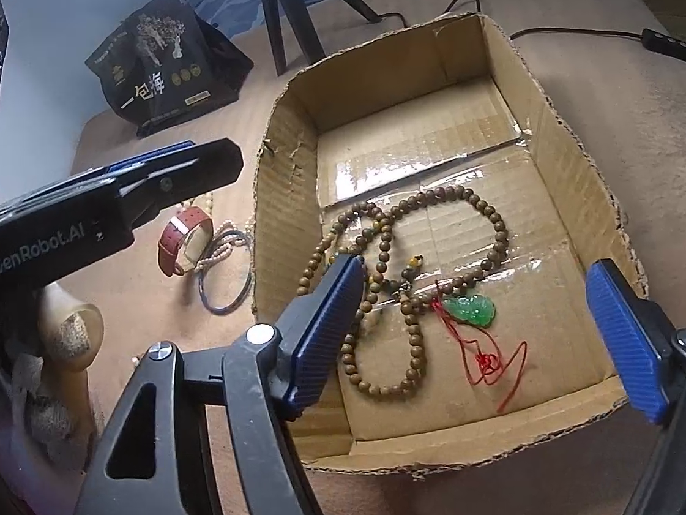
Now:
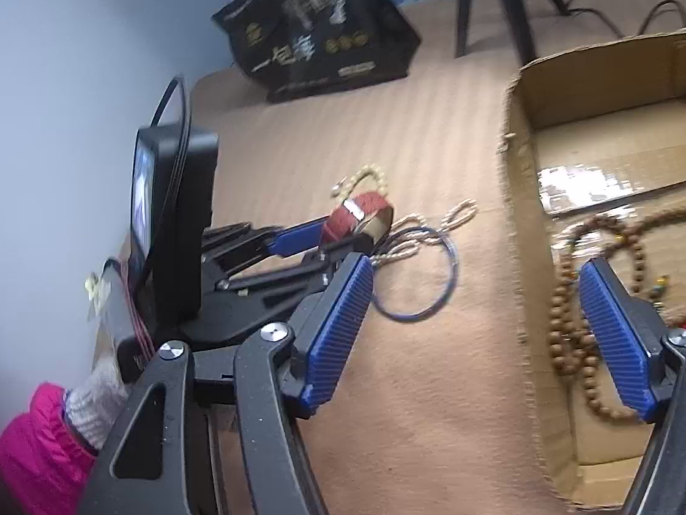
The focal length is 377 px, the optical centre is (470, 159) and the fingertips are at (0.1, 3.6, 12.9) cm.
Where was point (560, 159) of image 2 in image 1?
[336, 156]
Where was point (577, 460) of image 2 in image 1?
[353, 436]
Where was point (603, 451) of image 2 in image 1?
[372, 427]
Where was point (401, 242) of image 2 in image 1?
[220, 246]
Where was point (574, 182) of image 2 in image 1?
[345, 175]
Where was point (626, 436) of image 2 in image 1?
[388, 412]
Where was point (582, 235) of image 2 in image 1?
[348, 224]
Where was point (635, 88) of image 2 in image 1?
[405, 80]
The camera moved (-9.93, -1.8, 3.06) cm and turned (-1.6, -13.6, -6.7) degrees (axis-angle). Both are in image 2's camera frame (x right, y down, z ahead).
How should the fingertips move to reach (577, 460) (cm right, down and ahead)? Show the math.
Match in image 1: (353, 436)
Lens distortion: too large to triangulate
Estimated depth ≈ 14.7 cm
Right of the camera ≈ 5.7 cm
Down from the camera ≈ 16.1 cm
From the fingertips = (right, down, depth) − fingertips = (5.7, 16.1, 14.7) − (0.1, 3.6, 12.9) = (5.6, 12.5, 1.8) cm
Would the fingertips close on that exact spot? no
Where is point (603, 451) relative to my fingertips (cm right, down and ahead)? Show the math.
Match in image 1: (372, 427)
Lens distortion: too large to triangulate
Estimated depth ≈ 14.6 cm
Right of the camera ≈ 7.1 cm
Down from the camera ≈ 15.5 cm
From the fingertips = (right, down, depth) − fingertips = (7.1, 15.5, 14.6) − (0.1, 3.6, 12.9) = (7.0, 11.9, 1.7) cm
Would the fingertips close on that exact spot? no
